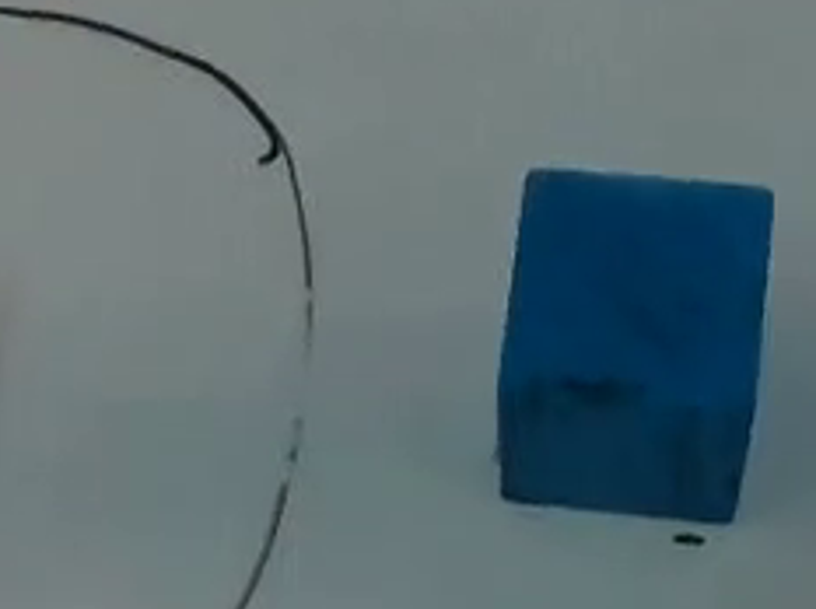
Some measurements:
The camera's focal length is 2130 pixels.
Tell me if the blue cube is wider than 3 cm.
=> yep
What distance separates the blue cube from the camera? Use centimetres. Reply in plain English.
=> About 40.4 cm from the camera.
